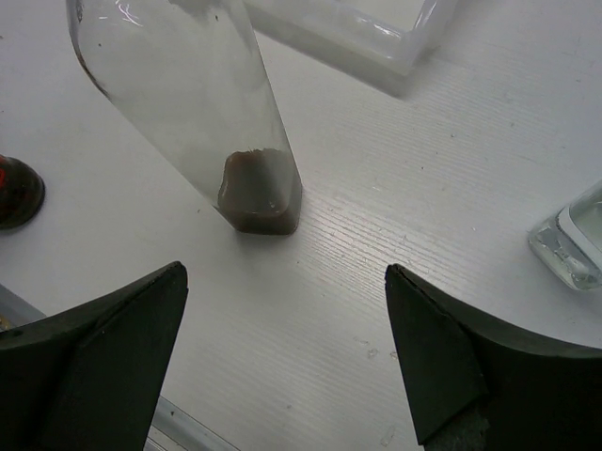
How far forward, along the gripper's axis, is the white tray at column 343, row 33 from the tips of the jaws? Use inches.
Around 9.7 in forward.

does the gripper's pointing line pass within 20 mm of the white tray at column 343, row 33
no

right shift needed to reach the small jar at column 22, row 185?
no

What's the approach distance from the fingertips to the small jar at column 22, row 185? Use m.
0.142 m along the approach axis.

